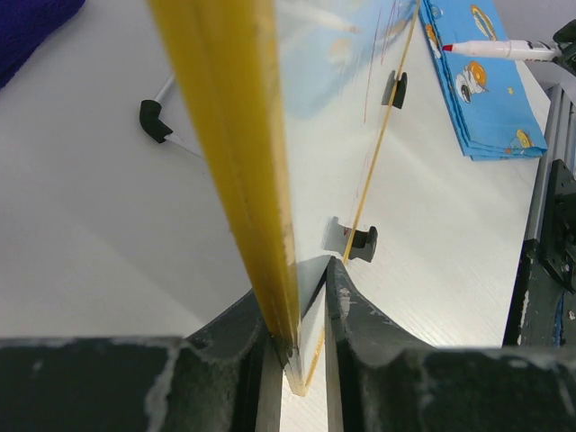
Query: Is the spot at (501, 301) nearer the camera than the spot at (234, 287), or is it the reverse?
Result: The spot at (234, 287).
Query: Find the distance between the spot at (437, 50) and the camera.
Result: About 431 mm.
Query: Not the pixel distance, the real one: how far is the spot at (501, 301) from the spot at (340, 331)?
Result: About 365 mm.
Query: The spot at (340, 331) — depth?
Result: About 77 mm.
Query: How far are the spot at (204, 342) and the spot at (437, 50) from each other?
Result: About 455 mm.
